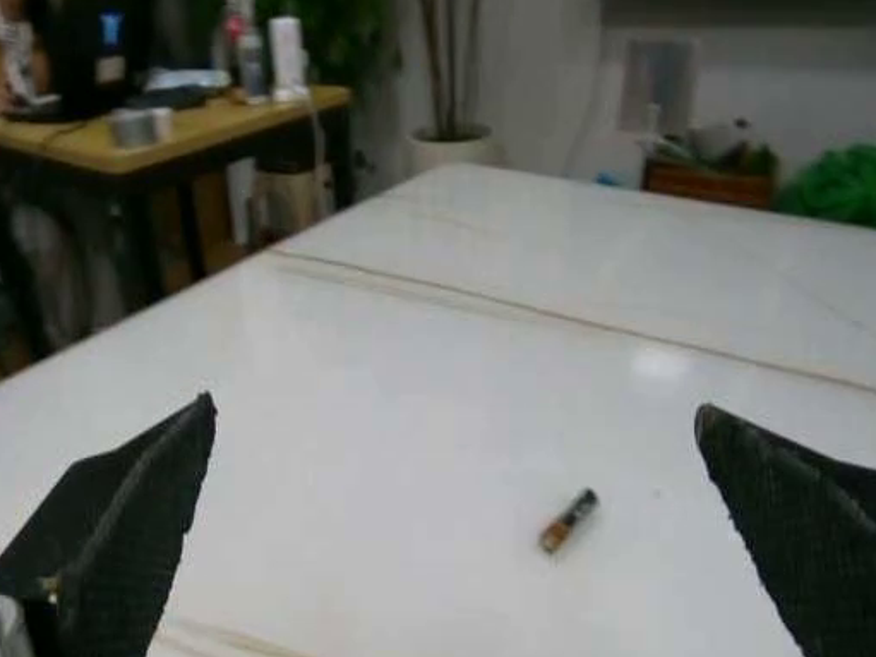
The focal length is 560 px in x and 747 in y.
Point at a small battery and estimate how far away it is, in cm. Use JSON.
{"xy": [570, 518], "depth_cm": 29.2}
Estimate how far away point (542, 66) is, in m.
2.26
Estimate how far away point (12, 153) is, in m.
1.50
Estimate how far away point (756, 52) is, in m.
1.86
